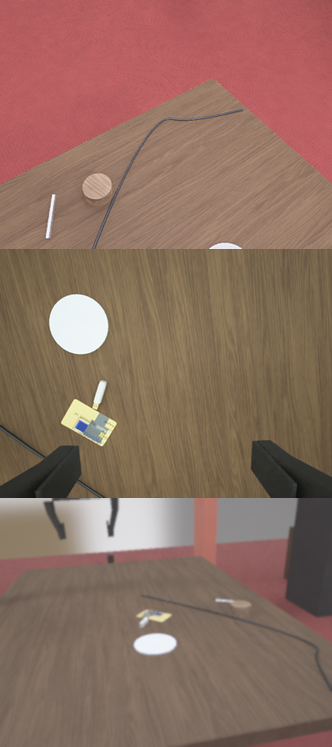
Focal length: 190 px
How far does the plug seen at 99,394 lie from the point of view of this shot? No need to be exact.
The distance between the lens and the plug seen at 99,394 is 0.33 m.
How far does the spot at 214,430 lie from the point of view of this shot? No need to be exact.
The distance between the lens and the spot at 214,430 is 0.35 m.
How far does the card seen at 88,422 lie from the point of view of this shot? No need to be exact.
The distance between the lens and the card seen at 88,422 is 0.35 m.
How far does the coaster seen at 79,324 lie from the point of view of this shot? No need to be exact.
The distance between the lens and the coaster seen at 79,324 is 0.32 m.
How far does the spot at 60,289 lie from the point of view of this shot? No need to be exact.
The distance between the lens and the spot at 60,289 is 0.31 m.
